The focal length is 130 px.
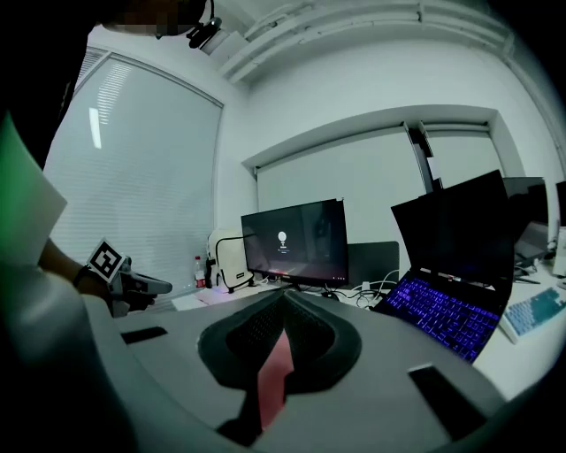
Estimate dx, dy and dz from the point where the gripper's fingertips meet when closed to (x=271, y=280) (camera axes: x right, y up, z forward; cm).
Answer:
(-8.2, -31.9, 75.9)

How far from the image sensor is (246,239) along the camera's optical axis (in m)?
0.827

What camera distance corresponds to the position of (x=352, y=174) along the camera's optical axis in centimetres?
80.0

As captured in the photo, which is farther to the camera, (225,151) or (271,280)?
(225,151)

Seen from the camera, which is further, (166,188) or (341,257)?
(166,188)

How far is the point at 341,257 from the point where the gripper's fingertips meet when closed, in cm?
48.1

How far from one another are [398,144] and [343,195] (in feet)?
1.697

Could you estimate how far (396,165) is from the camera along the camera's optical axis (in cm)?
64.6

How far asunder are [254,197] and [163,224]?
820 mm

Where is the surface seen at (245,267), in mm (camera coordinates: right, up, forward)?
(-250, -273, 821)

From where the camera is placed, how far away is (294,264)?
0.639 meters

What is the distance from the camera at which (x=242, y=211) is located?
1.135 m

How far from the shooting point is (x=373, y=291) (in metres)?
0.526

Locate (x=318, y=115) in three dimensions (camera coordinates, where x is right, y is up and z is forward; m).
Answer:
(0.245, 0.777, 0.771)

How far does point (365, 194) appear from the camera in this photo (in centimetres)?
75.8

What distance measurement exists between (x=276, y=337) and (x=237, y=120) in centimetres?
163.4

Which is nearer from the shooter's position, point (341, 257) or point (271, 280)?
point (341, 257)

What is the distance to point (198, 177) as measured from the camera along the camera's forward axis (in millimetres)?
820

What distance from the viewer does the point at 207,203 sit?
0.871 meters

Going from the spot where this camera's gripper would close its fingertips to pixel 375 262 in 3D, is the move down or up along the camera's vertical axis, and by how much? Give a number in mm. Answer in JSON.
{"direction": "down", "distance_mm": 124}

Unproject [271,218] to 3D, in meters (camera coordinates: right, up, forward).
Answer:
(-0.069, 0.034, 0.706)

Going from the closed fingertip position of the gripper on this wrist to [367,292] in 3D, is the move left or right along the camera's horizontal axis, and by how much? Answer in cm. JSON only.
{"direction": "right", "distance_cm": 41.1}

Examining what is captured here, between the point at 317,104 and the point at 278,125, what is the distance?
0.356m

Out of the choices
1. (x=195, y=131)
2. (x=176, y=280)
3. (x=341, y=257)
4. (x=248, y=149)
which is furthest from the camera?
(x=248, y=149)

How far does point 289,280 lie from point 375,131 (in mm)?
1169

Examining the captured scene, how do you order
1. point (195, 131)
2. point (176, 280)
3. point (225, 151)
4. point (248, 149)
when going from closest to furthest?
point (176, 280)
point (195, 131)
point (225, 151)
point (248, 149)

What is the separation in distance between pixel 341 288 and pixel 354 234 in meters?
0.352
